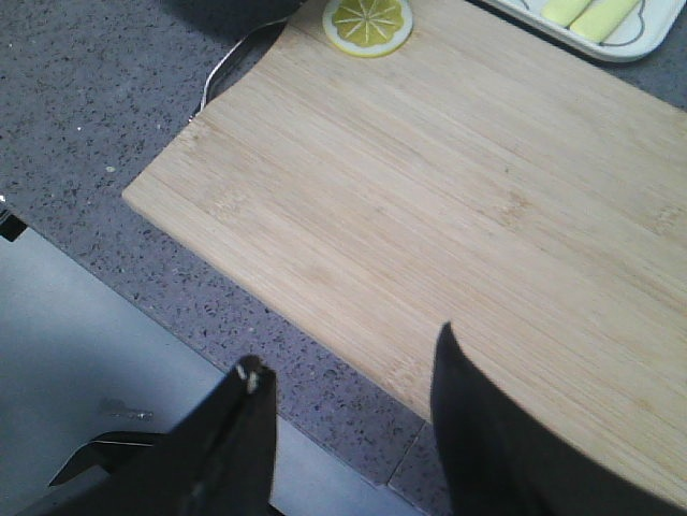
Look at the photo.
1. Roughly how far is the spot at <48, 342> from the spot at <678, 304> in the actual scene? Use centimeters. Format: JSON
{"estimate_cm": 123.5}
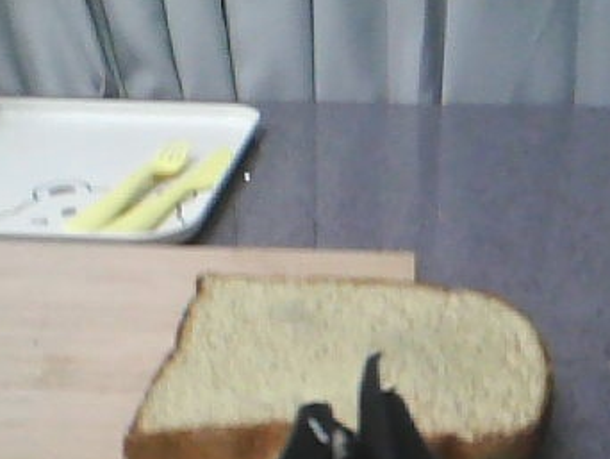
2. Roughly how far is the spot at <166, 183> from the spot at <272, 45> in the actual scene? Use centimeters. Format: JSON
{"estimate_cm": 23.8}
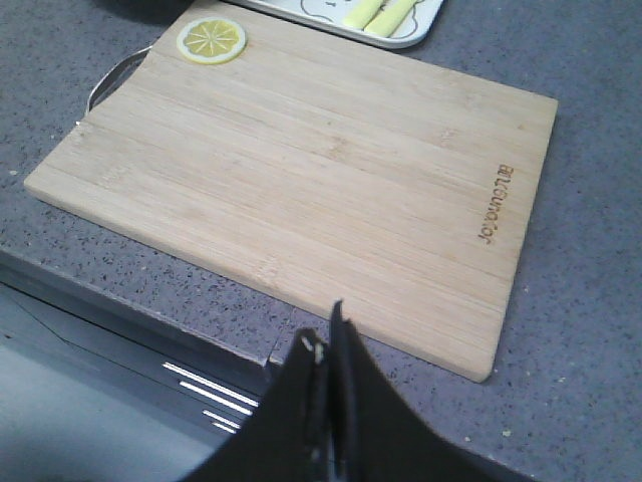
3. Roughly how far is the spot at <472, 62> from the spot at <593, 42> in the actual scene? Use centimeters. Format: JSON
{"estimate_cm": 12.2}
